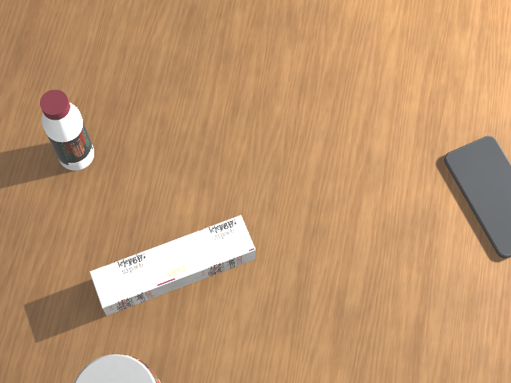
Input: If I'm looking through this camera, how far away is the surface at 179,17, in cm? Number only.
Output: 119.7
Input: Depth to the bottle @ 66,131, please. (in cm) Number only.
Output: 102.6
Input: How far away from the viewer does the box @ 172,265 sit, in cm? Number only.
Output: 104.0
Input: The surface at 151,372 further away than the phone @ 485,187? Write 1 for yes and 0 for no.
Output: 0
Input: How far away from the viewer does the surface at 69,277 sit, in cm? Number only.
Output: 107.2
Input: please estimate depth for the surface at 386,183
(in cm) Number only.
Output: 111.6
Input: What depth would a depth sensor at the camera report for the surface at 318,258, in cm? Number only.
Output: 108.2
